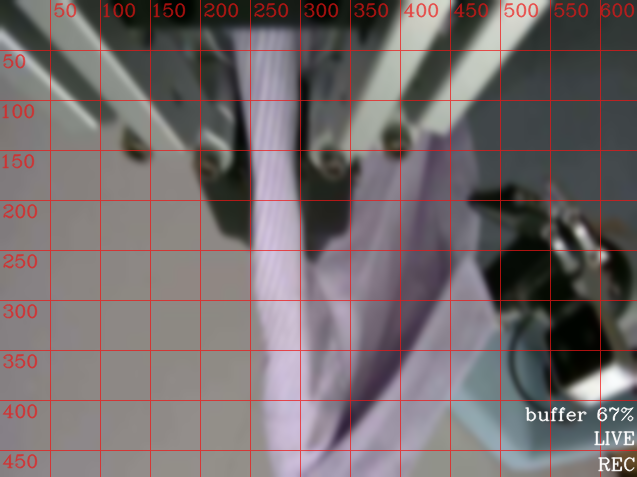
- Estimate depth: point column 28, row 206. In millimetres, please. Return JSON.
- {"result_mm": 509}
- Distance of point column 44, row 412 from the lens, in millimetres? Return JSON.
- {"result_mm": 495}
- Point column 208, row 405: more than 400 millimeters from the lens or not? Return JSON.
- {"result": true}
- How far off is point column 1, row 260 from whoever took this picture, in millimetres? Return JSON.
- {"result_mm": 485}
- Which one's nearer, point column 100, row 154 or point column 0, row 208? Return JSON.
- {"result": "point column 0, row 208"}
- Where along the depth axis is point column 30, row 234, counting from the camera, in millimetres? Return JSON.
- {"result_mm": 508}
